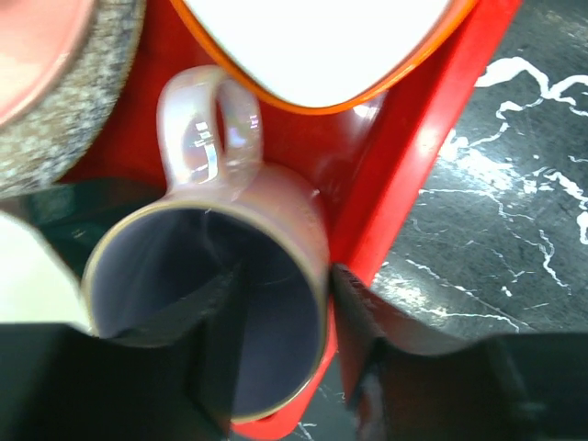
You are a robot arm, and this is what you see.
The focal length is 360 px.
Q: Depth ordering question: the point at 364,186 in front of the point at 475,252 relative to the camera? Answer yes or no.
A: yes
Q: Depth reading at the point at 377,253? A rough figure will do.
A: approximately 6 inches
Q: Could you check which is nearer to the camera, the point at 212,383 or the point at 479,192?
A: the point at 212,383
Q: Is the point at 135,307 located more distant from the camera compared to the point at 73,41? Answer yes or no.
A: no
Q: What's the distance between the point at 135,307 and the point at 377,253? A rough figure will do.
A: approximately 4 inches
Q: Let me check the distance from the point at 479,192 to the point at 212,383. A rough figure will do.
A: approximately 8 inches
